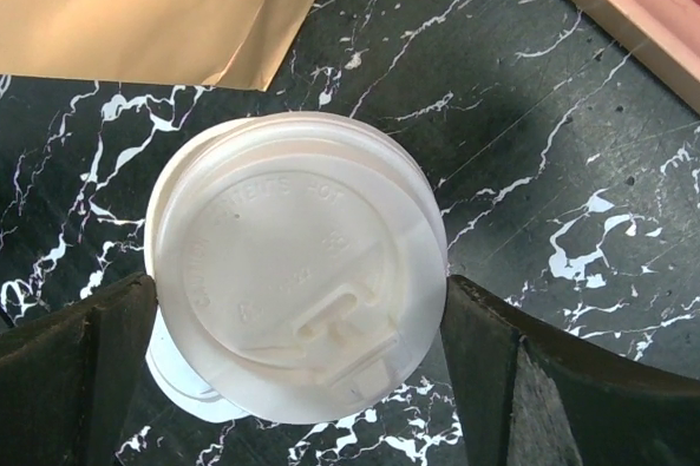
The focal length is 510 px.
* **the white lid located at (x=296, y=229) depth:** 137 mm
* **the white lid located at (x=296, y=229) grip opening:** 79 mm
